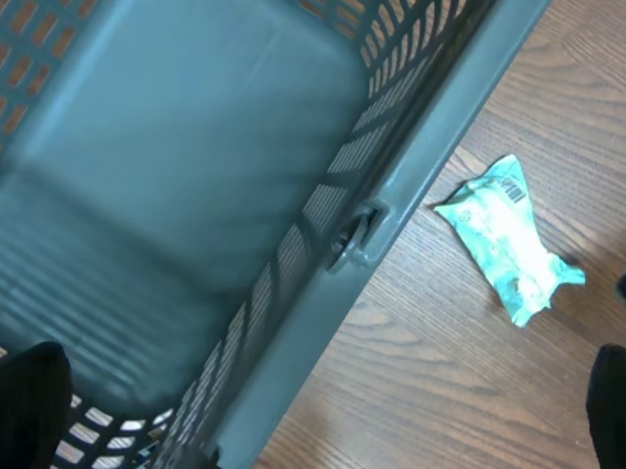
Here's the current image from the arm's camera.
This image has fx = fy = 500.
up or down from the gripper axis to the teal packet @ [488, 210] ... down
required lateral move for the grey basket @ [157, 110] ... left
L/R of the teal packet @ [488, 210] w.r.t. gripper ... right
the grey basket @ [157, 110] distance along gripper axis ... 33.6 centimetres
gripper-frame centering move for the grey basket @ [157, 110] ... 14.1 centimetres left; 4.5 centimetres down
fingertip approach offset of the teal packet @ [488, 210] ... 31.8 centimetres
